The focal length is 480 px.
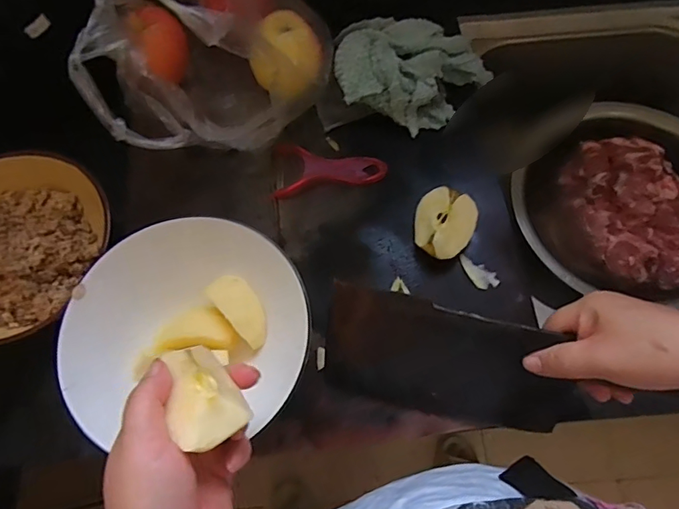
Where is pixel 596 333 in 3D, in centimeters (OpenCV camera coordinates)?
(17.1, 5.2, 31.8)

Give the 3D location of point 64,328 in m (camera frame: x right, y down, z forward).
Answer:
(-0.215, 0.058, 0.374)

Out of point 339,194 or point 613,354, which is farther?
point 339,194

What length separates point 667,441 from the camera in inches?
44.19

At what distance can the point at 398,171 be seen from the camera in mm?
514

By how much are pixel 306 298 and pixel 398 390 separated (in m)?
0.117

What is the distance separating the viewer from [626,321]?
304 mm

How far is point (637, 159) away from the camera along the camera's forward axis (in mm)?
632

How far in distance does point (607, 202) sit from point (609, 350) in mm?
406

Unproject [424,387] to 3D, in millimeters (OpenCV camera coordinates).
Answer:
(72, 112, 402)

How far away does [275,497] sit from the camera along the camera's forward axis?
1.111 metres

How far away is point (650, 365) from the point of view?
0.953 ft

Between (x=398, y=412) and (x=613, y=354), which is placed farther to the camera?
(x=398, y=412)

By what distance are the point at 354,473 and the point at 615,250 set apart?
0.816 metres

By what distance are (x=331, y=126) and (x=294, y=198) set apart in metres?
0.096

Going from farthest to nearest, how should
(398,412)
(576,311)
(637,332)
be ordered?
1. (398,412)
2. (576,311)
3. (637,332)

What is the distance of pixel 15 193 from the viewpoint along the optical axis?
0.479 meters

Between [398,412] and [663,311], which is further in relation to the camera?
[398,412]

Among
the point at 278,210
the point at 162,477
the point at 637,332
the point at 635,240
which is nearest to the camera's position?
the point at 162,477

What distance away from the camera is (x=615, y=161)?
2.118ft

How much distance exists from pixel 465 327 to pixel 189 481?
0.213 m

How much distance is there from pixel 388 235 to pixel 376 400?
161 mm

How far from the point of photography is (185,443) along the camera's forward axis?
251mm
